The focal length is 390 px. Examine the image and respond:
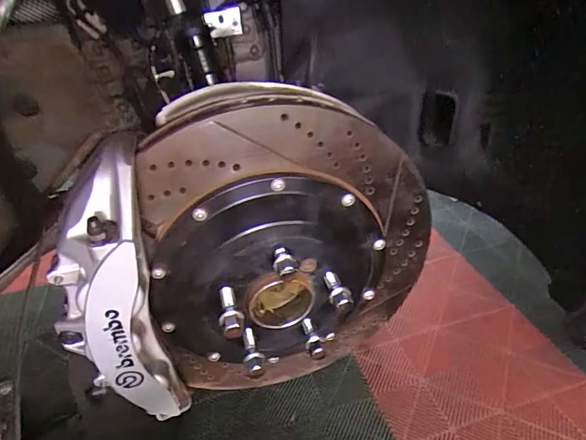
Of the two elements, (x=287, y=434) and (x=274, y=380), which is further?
(x=287, y=434)

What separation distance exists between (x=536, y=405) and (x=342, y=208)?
4.675ft

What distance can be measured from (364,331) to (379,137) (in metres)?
0.272

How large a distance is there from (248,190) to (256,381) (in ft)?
0.966

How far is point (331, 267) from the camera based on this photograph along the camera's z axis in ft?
1.308

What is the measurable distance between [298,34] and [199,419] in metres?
1.277

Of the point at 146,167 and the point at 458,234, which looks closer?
the point at 146,167

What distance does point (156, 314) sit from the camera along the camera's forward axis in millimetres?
399

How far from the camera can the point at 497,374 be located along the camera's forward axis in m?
1.482

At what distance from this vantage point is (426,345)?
157.6cm

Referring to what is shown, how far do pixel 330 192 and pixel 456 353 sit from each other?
144.1cm

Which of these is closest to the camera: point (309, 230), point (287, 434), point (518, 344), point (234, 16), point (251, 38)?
point (309, 230)

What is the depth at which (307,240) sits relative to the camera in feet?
1.203

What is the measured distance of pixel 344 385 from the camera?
1418 mm

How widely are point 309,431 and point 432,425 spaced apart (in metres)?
0.417

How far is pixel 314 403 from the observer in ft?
4.498

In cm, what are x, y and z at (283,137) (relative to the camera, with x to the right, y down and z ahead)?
(-0.8, -7.1, 34.0)

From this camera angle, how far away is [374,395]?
4.653ft

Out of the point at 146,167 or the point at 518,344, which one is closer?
the point at 146,167

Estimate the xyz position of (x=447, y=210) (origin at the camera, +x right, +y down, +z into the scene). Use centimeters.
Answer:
(85.4, -5.1, 216.7)

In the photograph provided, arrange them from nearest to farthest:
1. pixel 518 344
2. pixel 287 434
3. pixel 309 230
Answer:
1. pixel 309 230
2. pixel 287 434
3. pixel 518 344

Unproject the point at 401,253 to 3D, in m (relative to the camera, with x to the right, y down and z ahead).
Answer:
(0.126, 0.038, 0.455)

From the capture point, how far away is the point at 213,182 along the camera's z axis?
0.348m
